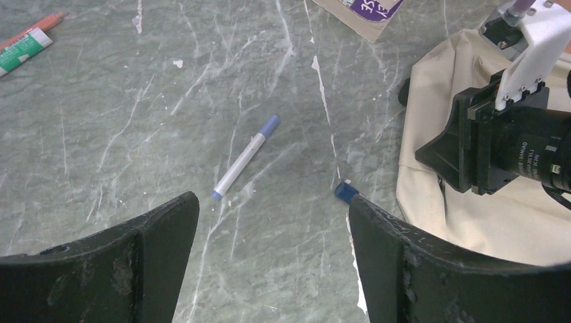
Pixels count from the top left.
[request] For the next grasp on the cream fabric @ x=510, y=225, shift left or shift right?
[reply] It's right for the cream fabric @ x=510, y=225.
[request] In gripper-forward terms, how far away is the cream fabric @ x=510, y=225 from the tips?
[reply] 8.3 cm more.
